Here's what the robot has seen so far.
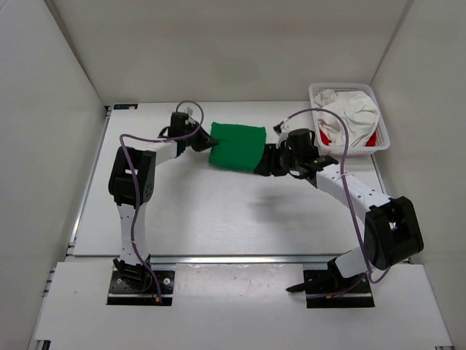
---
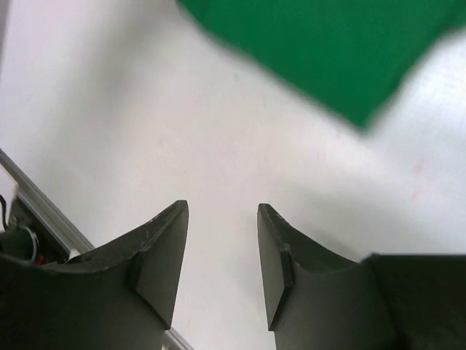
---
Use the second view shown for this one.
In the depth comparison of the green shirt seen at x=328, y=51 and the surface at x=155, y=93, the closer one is the green shirt seen at x=328, y=51.
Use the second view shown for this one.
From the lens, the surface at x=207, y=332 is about 33.1 cm away.
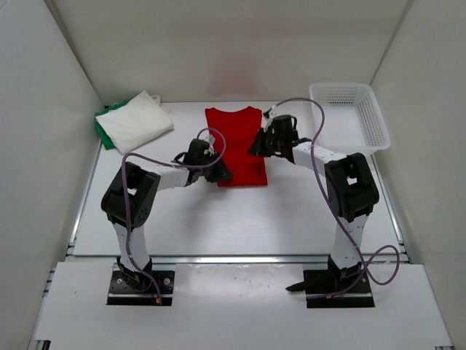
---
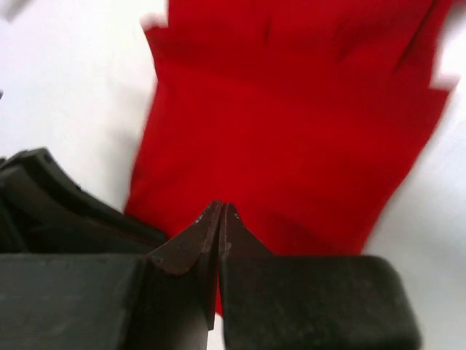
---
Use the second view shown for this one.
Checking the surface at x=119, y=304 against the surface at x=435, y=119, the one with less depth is the surface at x=119, y=304.
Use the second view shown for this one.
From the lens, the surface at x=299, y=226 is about 26.5 cm away.
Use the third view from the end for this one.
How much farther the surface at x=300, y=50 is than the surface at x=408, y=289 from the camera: 22.2 cm.
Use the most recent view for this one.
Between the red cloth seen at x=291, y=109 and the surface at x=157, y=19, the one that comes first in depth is the red cloth seen at x=291, y=109.
